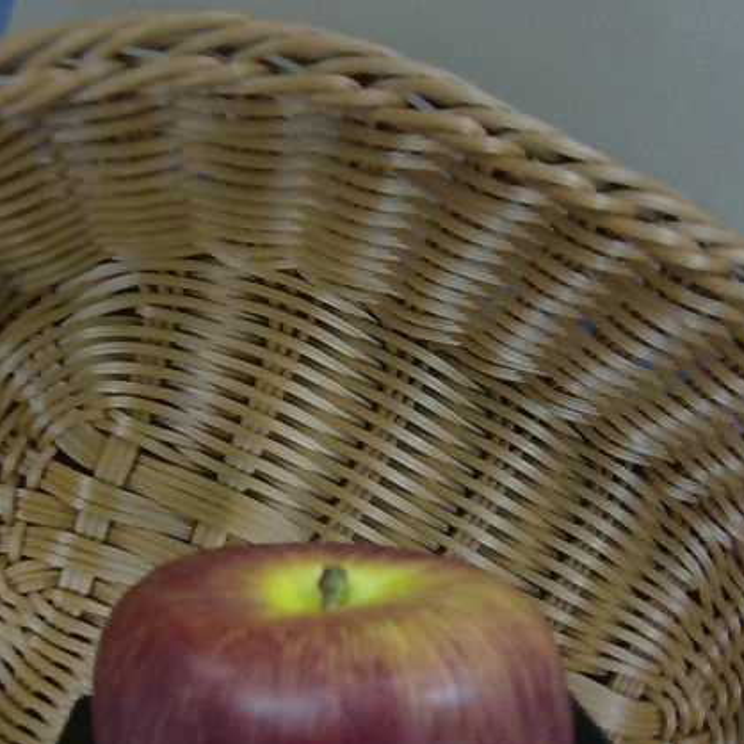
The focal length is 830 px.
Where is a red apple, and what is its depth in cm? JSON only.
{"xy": [315, 698], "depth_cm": 11.8}
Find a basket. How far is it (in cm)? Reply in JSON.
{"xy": [121, 294], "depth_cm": 21.9}
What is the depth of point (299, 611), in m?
0.135
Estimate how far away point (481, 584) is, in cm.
14.7
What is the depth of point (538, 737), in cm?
12.4
